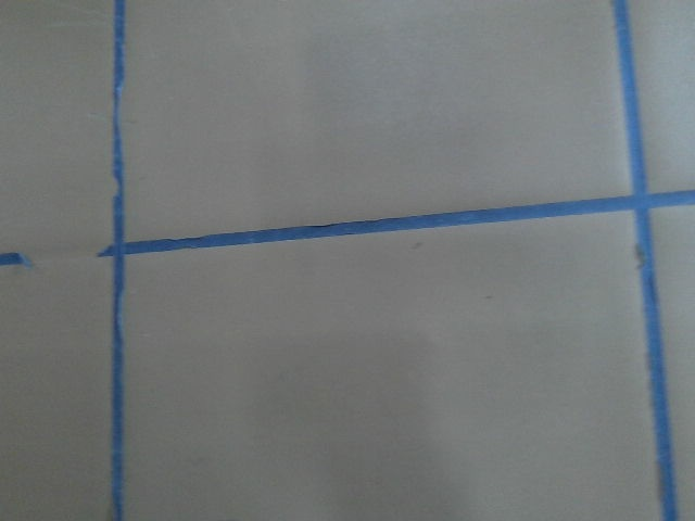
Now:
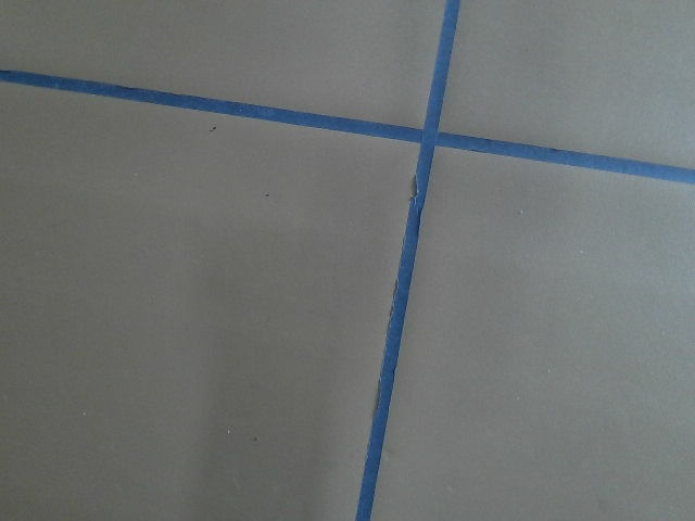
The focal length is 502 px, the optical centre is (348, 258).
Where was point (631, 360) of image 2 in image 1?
out of view
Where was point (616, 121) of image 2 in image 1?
out of view
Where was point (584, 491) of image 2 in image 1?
out of view
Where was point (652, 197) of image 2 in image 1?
out of view
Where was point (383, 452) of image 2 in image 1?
out of view
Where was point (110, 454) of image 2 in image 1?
out of view
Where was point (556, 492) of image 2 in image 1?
out of view
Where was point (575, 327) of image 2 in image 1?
out of view
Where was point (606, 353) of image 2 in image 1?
out of view
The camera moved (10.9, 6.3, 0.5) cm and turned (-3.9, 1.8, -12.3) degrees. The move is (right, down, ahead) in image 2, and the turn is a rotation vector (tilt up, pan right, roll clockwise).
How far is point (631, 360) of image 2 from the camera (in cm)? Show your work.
Match in image 1: out of view, so can't triangulate
Depth by eye ≈ 34.9 cm
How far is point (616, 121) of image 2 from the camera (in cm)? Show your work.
Match in image 1: out of view, so can't triangulate
Depth by eye ≈ 35.7 cm
